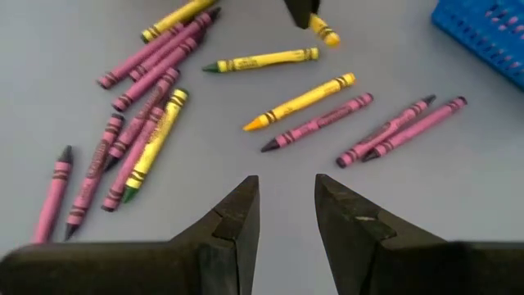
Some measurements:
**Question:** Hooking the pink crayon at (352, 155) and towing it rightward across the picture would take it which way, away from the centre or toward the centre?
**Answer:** away from the centre

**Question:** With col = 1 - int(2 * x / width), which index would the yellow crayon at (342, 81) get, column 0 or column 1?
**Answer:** column 0

